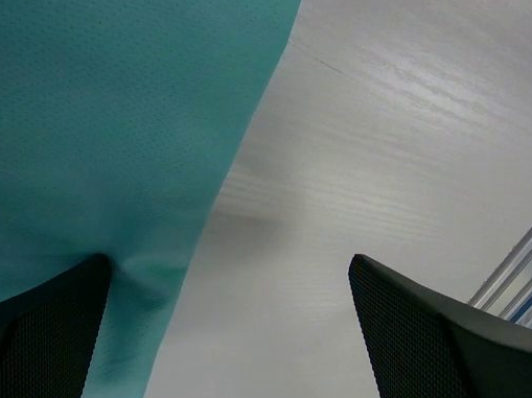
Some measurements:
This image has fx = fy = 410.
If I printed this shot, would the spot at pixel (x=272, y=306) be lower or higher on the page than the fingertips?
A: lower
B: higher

A

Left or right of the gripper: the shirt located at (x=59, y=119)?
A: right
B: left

B

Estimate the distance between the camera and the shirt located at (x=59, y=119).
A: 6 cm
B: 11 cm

B

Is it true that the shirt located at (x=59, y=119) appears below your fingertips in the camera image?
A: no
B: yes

A

